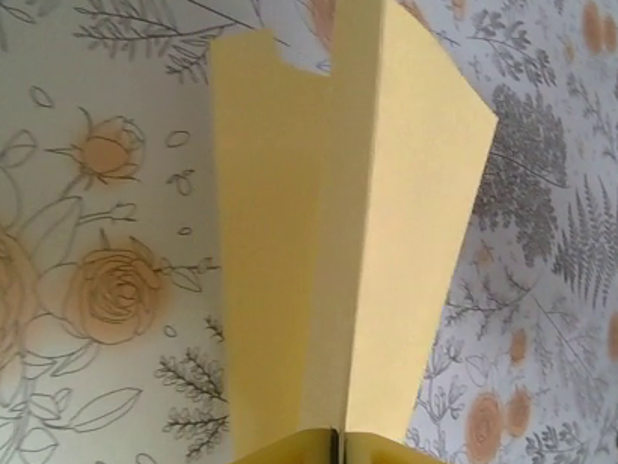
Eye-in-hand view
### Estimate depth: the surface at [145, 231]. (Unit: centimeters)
Around 16.8 centimeters.

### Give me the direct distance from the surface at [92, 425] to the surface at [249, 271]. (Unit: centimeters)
Around 6.3 centimeters.

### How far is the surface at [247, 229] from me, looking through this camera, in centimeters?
Around 18.6 centimeters.

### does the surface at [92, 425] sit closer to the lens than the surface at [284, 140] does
Yes.

